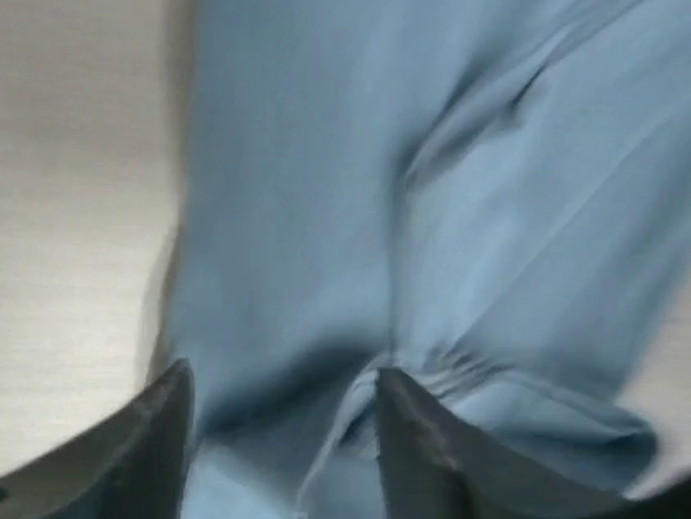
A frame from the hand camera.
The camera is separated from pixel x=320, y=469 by 24.0 centimetres.
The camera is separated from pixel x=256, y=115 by 20.5 centimetres.
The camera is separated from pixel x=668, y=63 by 26.3 centimetres.
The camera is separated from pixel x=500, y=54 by 23.2 centimetres.
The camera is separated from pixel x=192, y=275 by 21.4 centimetres.
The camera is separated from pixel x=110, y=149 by 19.2 centimetres.
